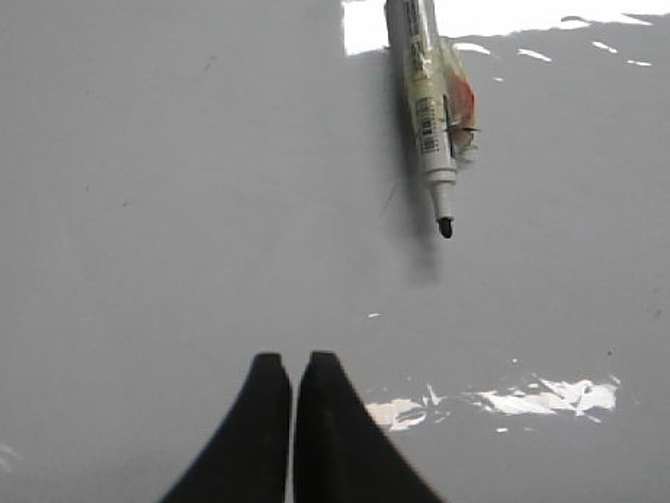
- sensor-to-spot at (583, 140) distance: 31.0 centimeters
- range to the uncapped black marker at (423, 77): 28.9 centimeters
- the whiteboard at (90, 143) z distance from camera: 30.6 centimeters
